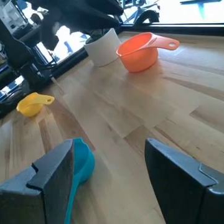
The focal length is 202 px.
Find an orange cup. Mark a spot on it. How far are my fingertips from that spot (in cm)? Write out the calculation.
Where the fingertips would meet: at (113, 147), depth ≈ 10.9 cm
Orange cup: at (139, 52), depth ≈ 40.9 cm
Forward = object depth - fingertip depth = 40.9 - 10.9 = 30.0 cm
Right of the fingertips ≈ 8.2 cm
Down from the fingertips ≈ -14.2 cm
Straight-line distance = sqrt(forward^2 + right^2 + down^2) = sqrt(30.0^2 + 8.2^2 + (-14.2)^2) = 34.2 cm
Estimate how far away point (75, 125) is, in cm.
41.7
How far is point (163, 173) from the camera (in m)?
0.084
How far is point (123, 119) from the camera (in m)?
0.349
